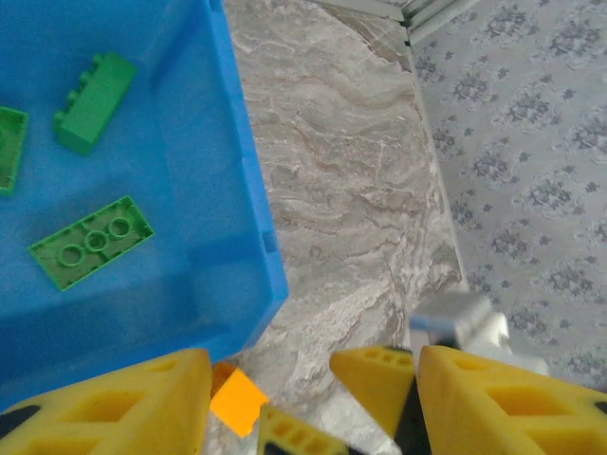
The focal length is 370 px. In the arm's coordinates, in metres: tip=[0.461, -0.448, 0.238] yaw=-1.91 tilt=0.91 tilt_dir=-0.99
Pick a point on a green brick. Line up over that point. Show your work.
Green brick: at (72, 253)
Going straight down, the gripper lands at: (129, 334)
Error right in the image ~ -0.041 m
Error up in the image ~ 0.050 m
Image right, in the arm's axes = (cos(yaw), sin(yaw)) = (cos(-1.91), sin(-1.91)) = (-0.333, -0.943)
Image up, in the arm's axes = (-sin(yaw), cos(yaw)) = (0.943, -0.333)
Move = error right * image right + error up * image up = -0.041 * (-0.333, -0.943) + 0.050 * (0.943, -0.333) = (0.061, 0.022) m
Target = tip + move = (0.461, -0.448) + (0.061, 0.022) = (0.522, -0.426) m
Length of the move = sqrt(0.061**2 + 0.022**2) = 0.065 m
Lined up before the move (within 0.02 m)? 0.065 >= 0.02, so no
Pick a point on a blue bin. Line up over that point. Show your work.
Blue bin: at (203, 284)
Going straight down, the gripper lands at: (129, 334)
Error right in the image ~ 0.044 m
Error up in the image ~ 0.036 m
Image right, in the arm's axes = (cos(yaw), sin(yaw)) = (cos(-1.91), sin(-1.91)) = (-0.333, -0.943)
Image up, in the arm's axes = (-sin(yaw), cos(yaw)) = (0.943, -0.333)
Move = error right * image right + error up * image up = 0.044 * (-0.333, -0.943) + 0.036 * (0.943, -0.333) = (0.019, -0.053) m
Target = tip + move = (0.461, -0.448) + (0.019, -0.053) = (0.480, -0.501) m
Length of the move = sqrt(0.019**2 + (-0.053)**2) = 0.056 m
Lined up before the move (within 0.02 m)? 0.056 >= 0.02, so no
